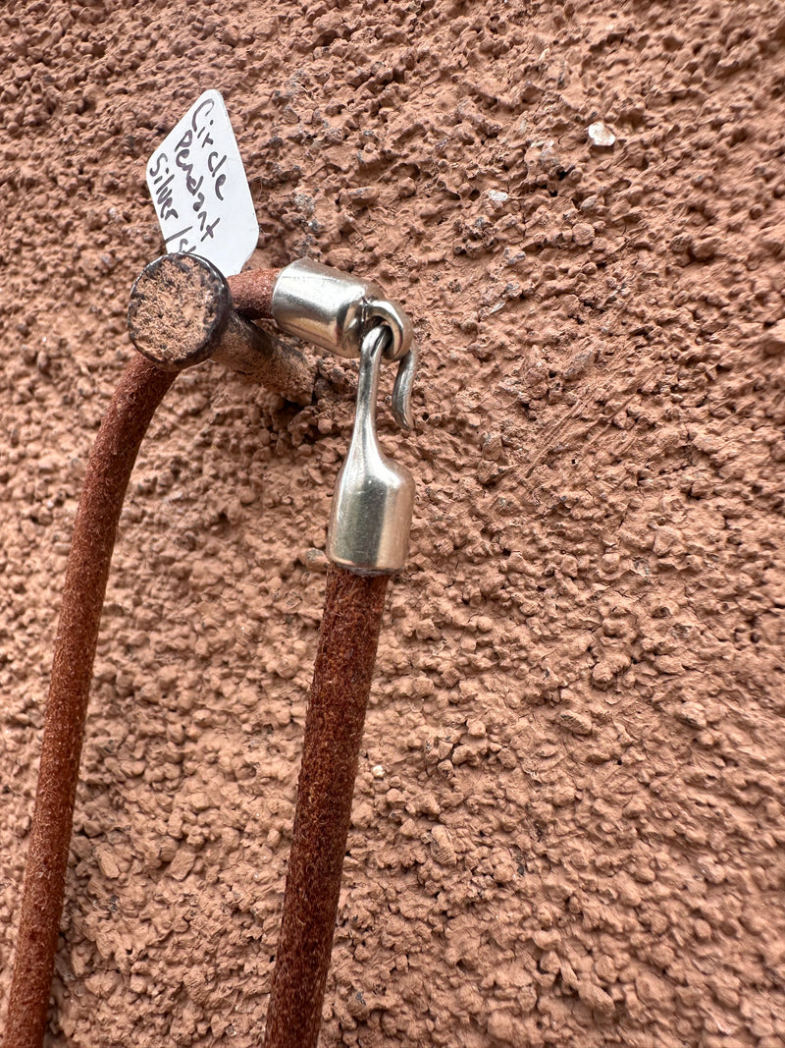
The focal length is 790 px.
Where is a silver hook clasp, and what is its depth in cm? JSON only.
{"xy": [372, 479], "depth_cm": 5.5}
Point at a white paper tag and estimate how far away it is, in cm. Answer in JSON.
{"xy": [204, 188], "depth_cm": 7.7}
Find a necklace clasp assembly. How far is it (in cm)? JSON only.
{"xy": [366, 464], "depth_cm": 5.6}
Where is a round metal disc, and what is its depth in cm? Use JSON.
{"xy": [178, 310], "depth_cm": 6.0}
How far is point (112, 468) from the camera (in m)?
0.071
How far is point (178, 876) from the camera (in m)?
0.073
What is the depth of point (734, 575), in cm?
6.2
